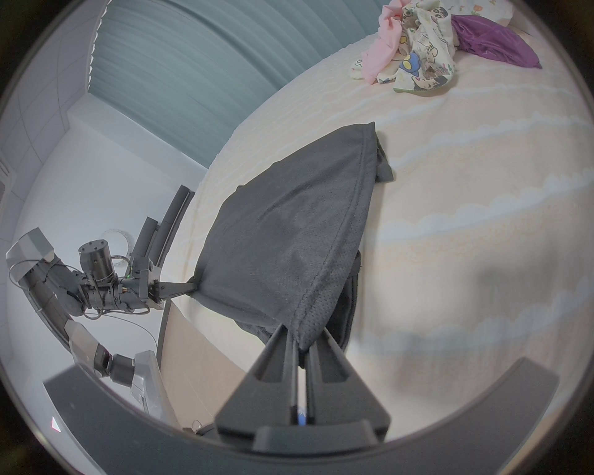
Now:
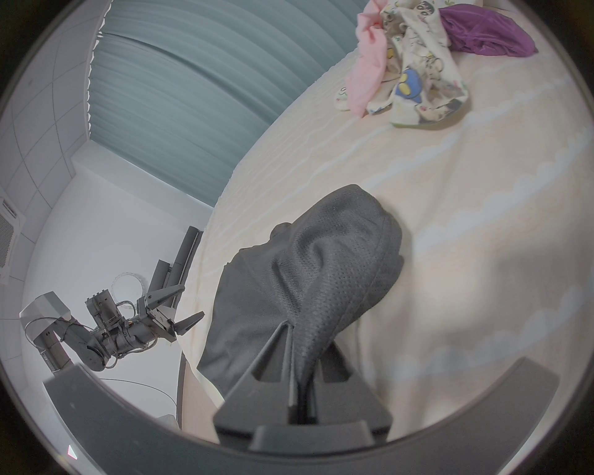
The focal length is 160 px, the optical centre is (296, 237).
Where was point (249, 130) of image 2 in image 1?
[256, 93]
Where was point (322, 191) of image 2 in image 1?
[332, 131]
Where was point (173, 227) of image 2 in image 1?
[165, 185]
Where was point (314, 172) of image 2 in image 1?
[325, 120]
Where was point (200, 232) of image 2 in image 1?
[192, 192]
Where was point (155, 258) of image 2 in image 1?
[144, 216]
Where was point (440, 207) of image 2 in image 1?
[421, 135]
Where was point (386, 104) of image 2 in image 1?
[392, 77]
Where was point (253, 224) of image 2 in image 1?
[259, 164]
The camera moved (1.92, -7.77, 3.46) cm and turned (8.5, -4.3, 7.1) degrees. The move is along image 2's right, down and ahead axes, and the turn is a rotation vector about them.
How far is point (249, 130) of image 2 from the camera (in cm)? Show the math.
Same point in image 1: (256, 93)
Lens distortion: too large to triangulate
Depth ≈ 140.9 cm
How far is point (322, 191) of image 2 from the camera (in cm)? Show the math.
Same point in image 1: (332, 131)
Lens distortion: too large to triangulate
Depth ≈ 19.9 cm
